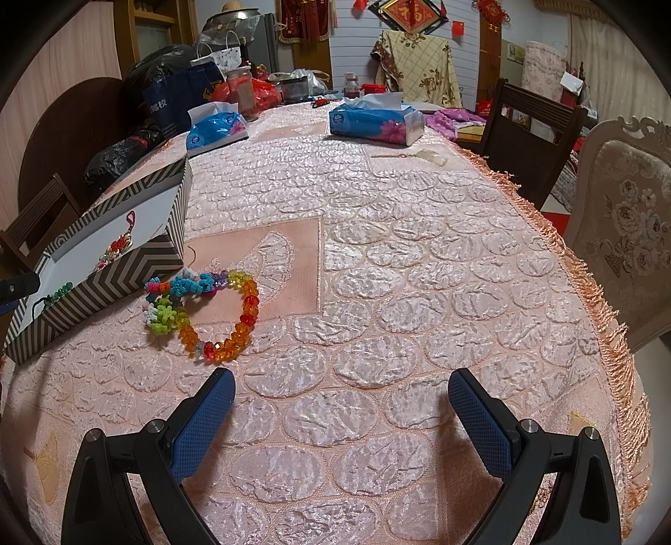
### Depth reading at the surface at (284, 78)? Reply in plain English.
Depth: 26.3 in.

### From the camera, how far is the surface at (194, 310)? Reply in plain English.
Approximately 6.2 in.

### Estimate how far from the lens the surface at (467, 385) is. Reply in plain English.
The camera is 3.5 in from the surface at (467, 385).

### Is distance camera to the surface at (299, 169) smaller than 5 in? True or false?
false

